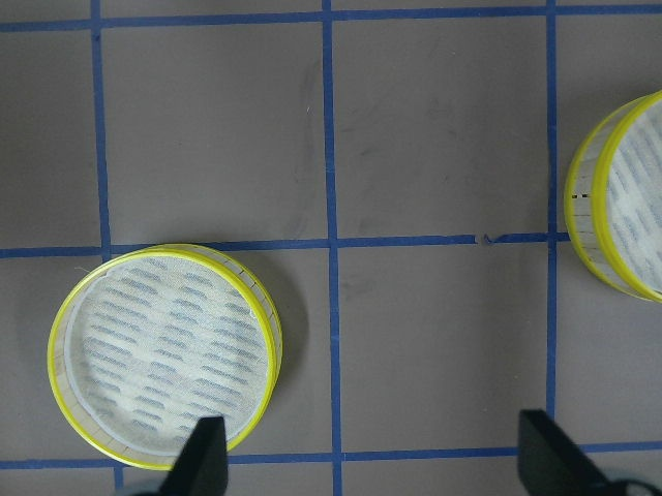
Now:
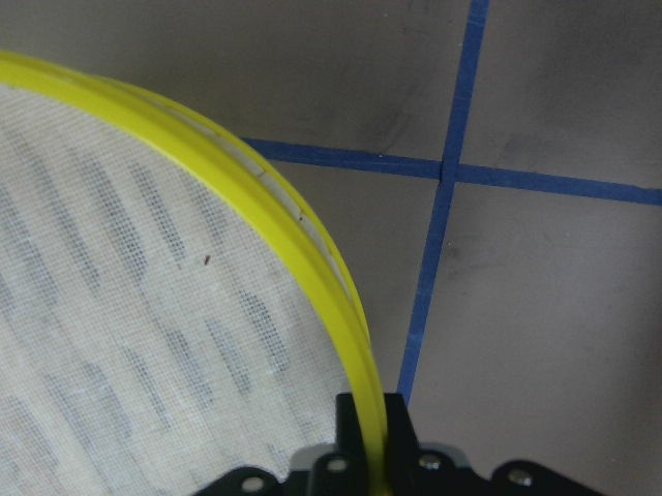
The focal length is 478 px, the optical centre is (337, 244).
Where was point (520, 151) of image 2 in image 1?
[368, 227]
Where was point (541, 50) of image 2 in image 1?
[366, 177]
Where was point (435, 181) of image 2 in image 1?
[327, 249]
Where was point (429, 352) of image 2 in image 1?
[345, 346]
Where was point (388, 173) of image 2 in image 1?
[301, 248]
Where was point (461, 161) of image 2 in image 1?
[338, 237]
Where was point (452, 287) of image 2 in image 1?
[349, 305]
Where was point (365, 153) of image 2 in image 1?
[288, 240]
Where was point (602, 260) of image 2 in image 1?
[433, 279]
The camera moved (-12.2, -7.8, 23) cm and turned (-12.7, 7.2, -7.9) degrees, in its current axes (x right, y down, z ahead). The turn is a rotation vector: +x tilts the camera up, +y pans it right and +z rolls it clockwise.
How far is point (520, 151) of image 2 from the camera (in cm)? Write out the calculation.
Same point in image 1: (368, 227)
Lens distortion: small
With the camera's turn undone = (368, 227) rotated by (12.7, -7.2, 7.9) degrees = (317, 119)
Disparity in x = 317 − 520 = -203 px
Pixels from centre = 317 − 337 = -20 px
Depth = (focal length × move right − pixels from centre × move ahead) / disparity = (478 × (-12.2) − (-20) × 23) / (-203) = (-5831.6 − (-460)) / (-203) = -5371.6 / (-203) = 26.5 cm
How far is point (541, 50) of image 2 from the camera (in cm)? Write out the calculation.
Same point in image 1: (366, 177)
Lens distortion: small
With the camera's turn undone = (366, 177) rotated by (12.7, -7.2, 7.9) degrees = (323, 65)
Disparity in x = 323 − 541 = -218 px
Pixels from centre = 323 − 337 = -14 px
Depth = (focal length × move right − pixels from centre × move ahead) / disparity = (478 × (-12.2) − (-14) × 23) / (-218) = (-5831.6 − (-322)) / (-218) = -5509.6 / (-218) = 25.3 cm
